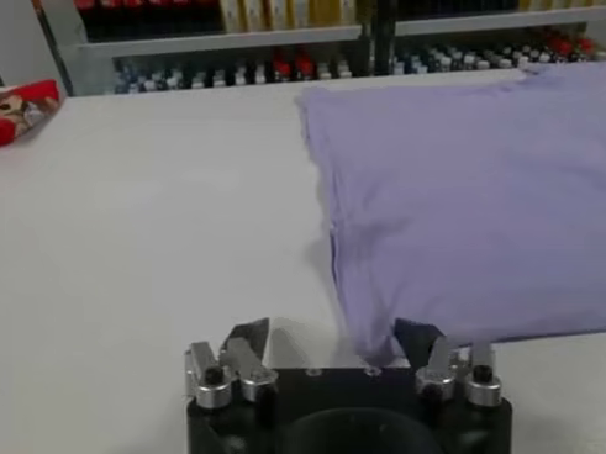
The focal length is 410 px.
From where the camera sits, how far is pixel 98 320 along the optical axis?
270 millimetres

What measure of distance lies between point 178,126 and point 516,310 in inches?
16.84

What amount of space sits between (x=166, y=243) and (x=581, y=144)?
1.402ft

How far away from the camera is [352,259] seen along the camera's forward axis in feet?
0.976

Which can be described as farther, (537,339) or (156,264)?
(156,264)

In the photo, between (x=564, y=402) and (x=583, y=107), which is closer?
(x=564, y=402)

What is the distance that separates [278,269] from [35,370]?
162mm

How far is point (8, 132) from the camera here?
1.560ft

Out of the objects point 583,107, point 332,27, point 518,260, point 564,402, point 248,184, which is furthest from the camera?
point 332,27

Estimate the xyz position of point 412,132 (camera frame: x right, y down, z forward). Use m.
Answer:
(0.124, -0.107, 0.460)

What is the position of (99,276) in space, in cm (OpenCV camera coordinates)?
(-15.2, 3.7, 30.4)

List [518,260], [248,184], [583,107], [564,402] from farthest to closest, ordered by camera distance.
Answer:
1. [583,107]
2. [248,184]
3. [518,260]
4. [564,402]

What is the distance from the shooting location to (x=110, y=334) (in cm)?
26.0

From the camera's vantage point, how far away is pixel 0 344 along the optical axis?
258 mm

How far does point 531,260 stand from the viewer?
28.9 centimetres

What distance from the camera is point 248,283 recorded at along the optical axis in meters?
0.290

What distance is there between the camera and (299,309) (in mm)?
268

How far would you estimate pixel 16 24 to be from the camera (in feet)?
5.818

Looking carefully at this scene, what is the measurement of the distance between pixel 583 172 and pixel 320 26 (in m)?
1.106

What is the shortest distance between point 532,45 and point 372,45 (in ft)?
2.305

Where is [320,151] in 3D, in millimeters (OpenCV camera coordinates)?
(18, -81, 438)

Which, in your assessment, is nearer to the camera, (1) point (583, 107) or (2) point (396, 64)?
(1) point (583, 107)

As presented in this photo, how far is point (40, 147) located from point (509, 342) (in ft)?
1.728
